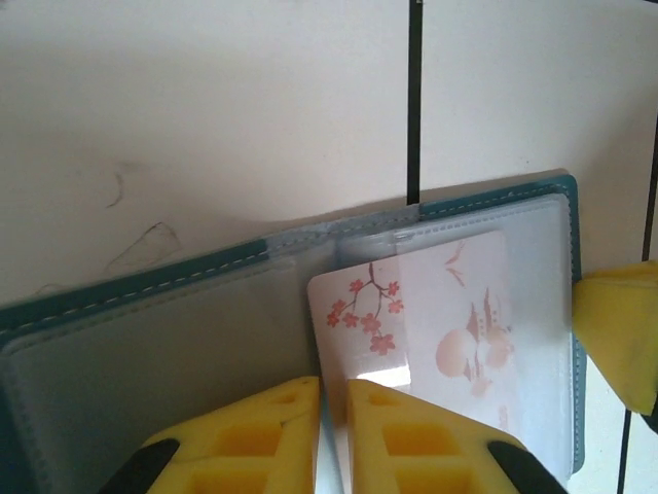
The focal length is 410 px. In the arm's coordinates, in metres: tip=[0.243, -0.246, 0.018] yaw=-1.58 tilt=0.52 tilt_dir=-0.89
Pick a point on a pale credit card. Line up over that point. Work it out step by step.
Pale credit card: pixel (432, 329)
Spot straight below the gripper: (321, 384)
Error right in the image ≈ 0.033 m
Error up in the image ≈ 0.009 m
Image right, in the arm's axes = (cos(yaw), sin(yaw)) = (cos(-1.58), sin(-1.58)) = (-0.009, -1.000)
Image up, in the arm's axes = (-sin(yaw), cos(yaw)) = (1.000, -0.009)
Move = error right · image right + error up · image up = 0.033 · (-0.009, -1.000) + 0.009 · (1.000, -0.009) = (0.009, -0.033) m
New position = tip + move = (0.243, -0.246) + (0.009, -0.033) = (0.252, -0.279) m
Distance to move = √(0.009² + (-0.033)²) = 0.034 m
Lined up to begin with (within 0.02 m)? 0.034 ≥ 0.02, so no
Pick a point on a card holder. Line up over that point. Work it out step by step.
Card holder: pixel (155, 341)
Spot straight below the gripper: (321, 384)
Error right in the image ≈ -0.037 m
Error up in the image ≈ 0.016 m
Image right, in the arm's axes = (cos(yaw), sin(yaw)) = (cos(-1.58), sin(-1.58)) = (-0.009, -1.000)
Image up, in the arm's axes = (-sin(yaw), cos(yaw)) = (1.000, -0.009)
Move = error right · image right + error up · image up = -0.037 · (-0.009, -1.000) + 0.016 · (1.000, -0.009) = (0.016, 0.037) m
New position = tip + move = (0.243, -0.246) + (0.016, 0.037) = (0.259, -0.209) m
Distance to move = √(0.016² + 0.037²) = 0.040 m
Lined up to begin with (within 0.02 m)? 0.040 ≥ 0.02, so no
